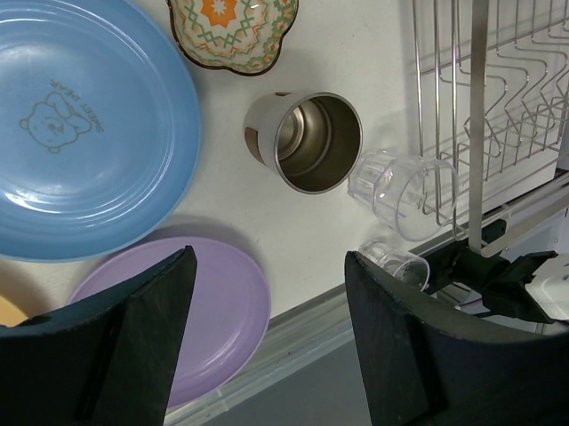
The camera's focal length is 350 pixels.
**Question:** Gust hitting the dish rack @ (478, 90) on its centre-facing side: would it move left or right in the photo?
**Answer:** right

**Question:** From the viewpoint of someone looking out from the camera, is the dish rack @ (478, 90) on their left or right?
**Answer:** right

